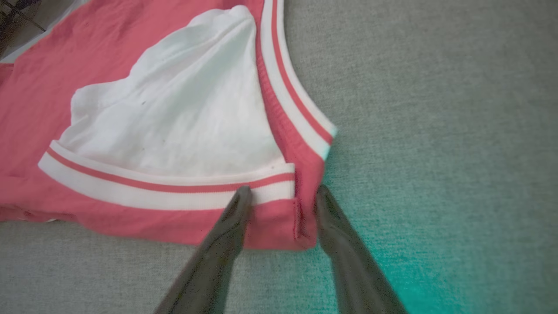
the garment at (165, 113) camera distance (mm) = 121
more distant of the point at (362, 176) / the point at (269, 15) = point at (269, 15)
the point at (313, 233) depth from viewpoint (mm) = 98
the garment at (165, 113) ↔ the point at (269, 15) distance (mm) = 90
distance between the point at (362, 176) and the point at (336, 106) (mm) = 39
deeper object, the point at (79, 104) vs the point at (318, 92) = point at (79, 104)
